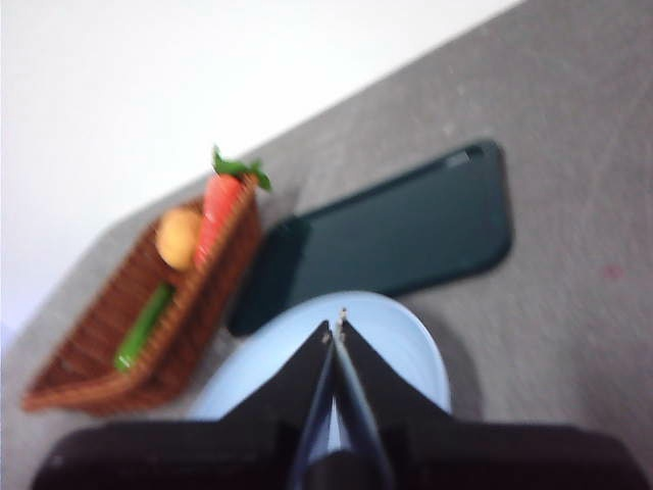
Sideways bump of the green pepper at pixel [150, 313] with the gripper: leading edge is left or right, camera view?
left

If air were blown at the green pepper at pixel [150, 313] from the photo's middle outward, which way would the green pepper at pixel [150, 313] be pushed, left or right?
left

